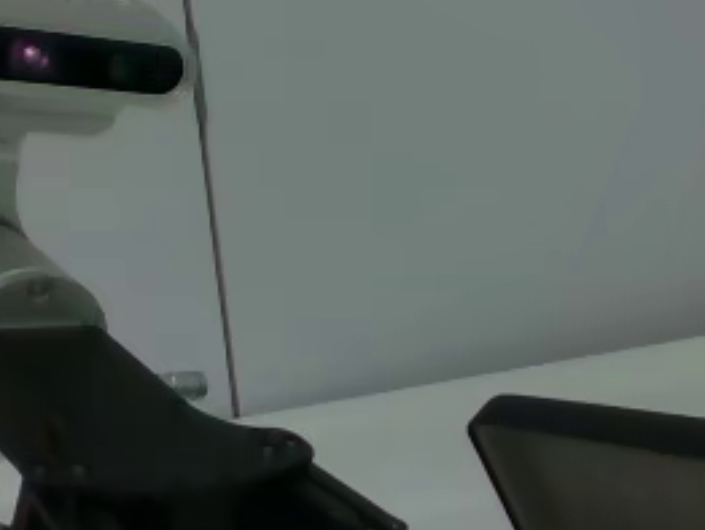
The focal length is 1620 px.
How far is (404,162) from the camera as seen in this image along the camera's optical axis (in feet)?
2.93

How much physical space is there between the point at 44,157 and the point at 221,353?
0.14 meters

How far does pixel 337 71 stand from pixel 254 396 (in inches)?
7.18

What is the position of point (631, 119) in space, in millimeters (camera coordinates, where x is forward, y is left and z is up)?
(935, -161, 84)

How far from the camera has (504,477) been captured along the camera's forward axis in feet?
1.94

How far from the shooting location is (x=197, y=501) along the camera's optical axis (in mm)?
446

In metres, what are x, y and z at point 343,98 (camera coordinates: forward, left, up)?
(0.872, 0.005, 0.090)

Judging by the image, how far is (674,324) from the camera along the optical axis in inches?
38.23

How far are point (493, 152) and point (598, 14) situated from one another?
99 millimetres

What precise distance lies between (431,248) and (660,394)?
0.490 ft

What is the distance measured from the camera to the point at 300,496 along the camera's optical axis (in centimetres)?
46.9

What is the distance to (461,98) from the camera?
2.939 ft

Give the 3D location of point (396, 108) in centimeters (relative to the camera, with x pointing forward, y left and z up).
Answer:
(88.4, -2.4, 8.5)

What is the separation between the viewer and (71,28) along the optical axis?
53.9 centimetres

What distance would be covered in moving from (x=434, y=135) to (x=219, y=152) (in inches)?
4.81

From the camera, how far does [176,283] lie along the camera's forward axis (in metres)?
0.86

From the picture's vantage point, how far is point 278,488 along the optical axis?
1.528ft

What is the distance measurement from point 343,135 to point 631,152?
178mm
